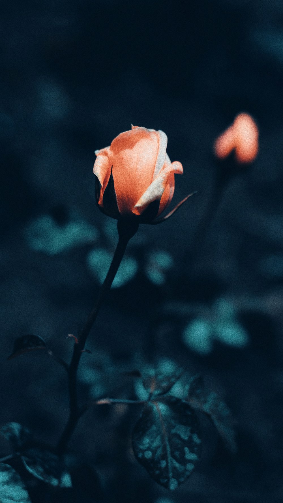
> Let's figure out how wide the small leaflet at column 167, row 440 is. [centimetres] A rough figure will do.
approx. 3 centimetres
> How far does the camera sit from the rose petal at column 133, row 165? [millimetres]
approx. 238 millimetres
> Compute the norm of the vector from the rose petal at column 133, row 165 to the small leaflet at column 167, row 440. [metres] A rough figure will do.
approx. 0.14 metres
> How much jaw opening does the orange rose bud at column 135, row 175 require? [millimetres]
approx. 42 millimetres
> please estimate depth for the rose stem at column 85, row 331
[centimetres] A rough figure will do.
approx. 25 centimetres
